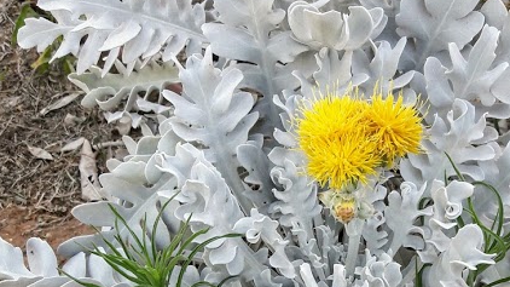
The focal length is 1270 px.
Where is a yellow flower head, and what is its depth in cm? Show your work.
Location: (355, 137)
Edges: (301, 149), (421, 121)
Span in pixels = √((421 − 301)² + (149 − 121)²) = 123 px
True span ≈ 6.2 cm
Depth = focal length × true span ÷ span in pixels = 1270 × 6.2 ÷ 123 = 64.0 cm
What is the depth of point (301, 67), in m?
0.730
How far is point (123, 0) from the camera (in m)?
0.767
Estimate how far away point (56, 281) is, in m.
0.711
